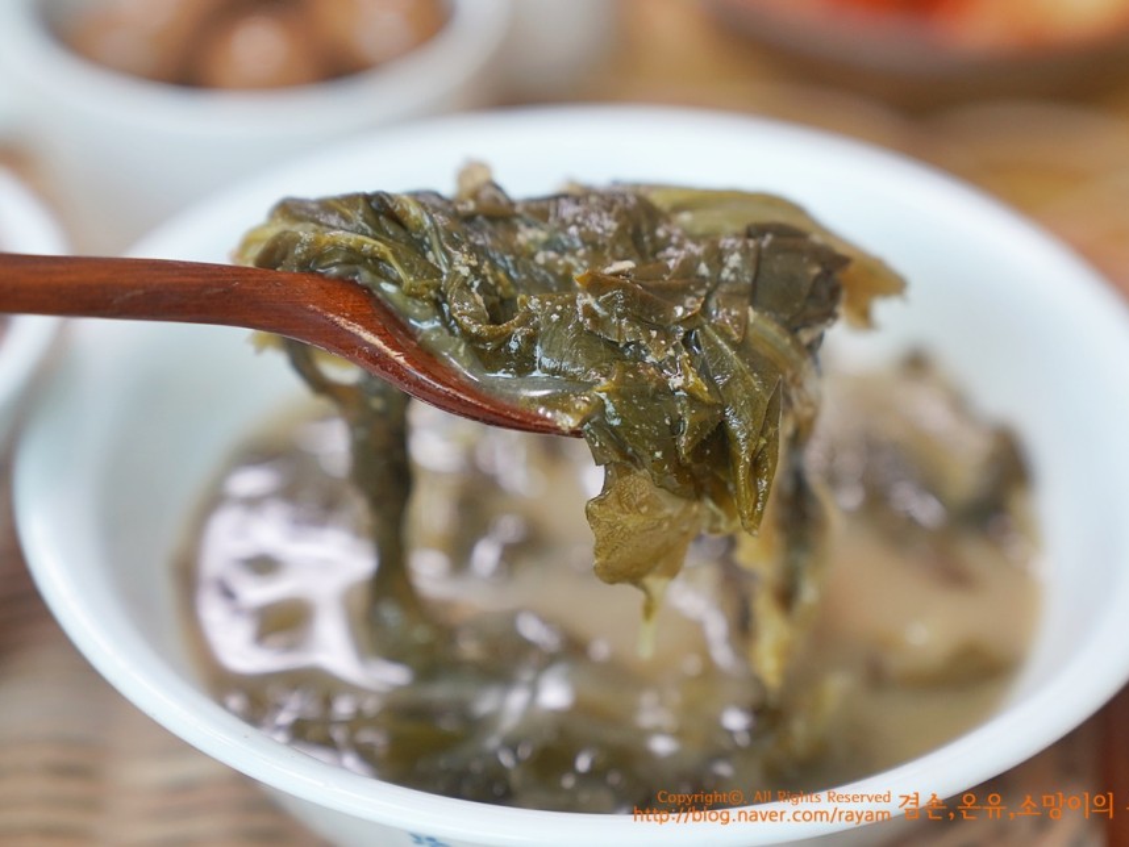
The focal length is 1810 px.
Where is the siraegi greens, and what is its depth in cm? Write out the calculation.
Location: (619, 339)
Edge pixels: (282, 203), (803, 434)
Size in the image = √((803 − 282)² + (434 − 203)²) = 570 px
Physical size ≈ 6.2 cm
Distance from the camera = focal length × physical size / size in the image = 1810 × 6.2 / 570 = 19.7 cm
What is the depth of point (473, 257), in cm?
19.7
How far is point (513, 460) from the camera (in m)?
0.261
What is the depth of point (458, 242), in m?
0.198
